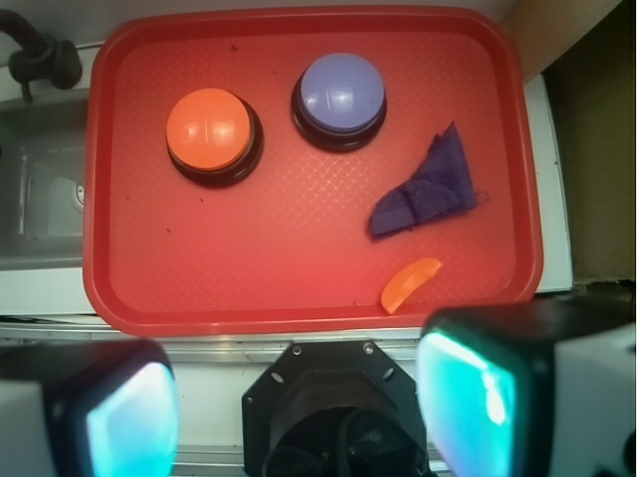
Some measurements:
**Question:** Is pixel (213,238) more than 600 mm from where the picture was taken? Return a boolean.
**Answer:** False

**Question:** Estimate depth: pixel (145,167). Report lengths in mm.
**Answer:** 302 mm

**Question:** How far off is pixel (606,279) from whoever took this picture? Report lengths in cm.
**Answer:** 27.9 cm

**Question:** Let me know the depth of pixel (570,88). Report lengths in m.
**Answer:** 0.300 m

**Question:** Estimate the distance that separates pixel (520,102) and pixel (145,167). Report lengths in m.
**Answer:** 0.361 m

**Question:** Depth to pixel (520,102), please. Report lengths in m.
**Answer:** 0.299 m

